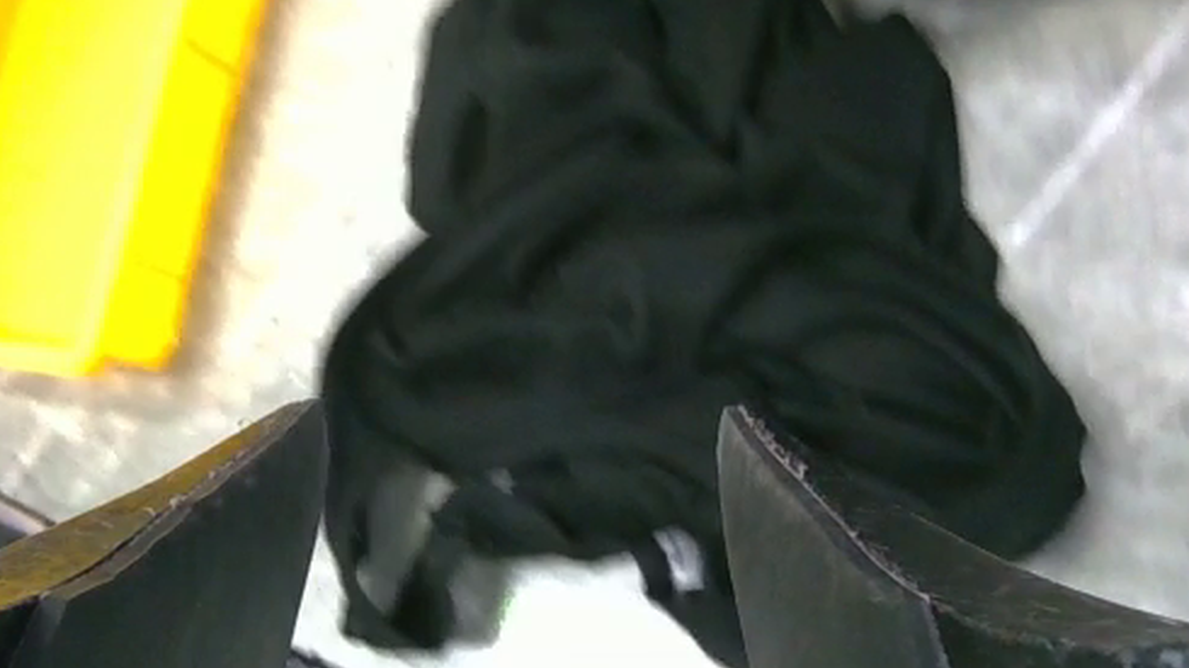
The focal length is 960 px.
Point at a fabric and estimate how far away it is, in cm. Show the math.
Location: (690, 210)
Edge pixels: (381, 278), (1015, 321)
Apparent size = sqrt((1015 - 381)^2 + (321 - 278)^2) = 635 px
Physical size: about 26.9 cm
Distance from the camera = focal length * physical size / apparent size = 960 * 26.9 / 635 = 40.7 cm
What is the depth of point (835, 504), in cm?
10.1
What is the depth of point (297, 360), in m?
0.49
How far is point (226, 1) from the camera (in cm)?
53.4
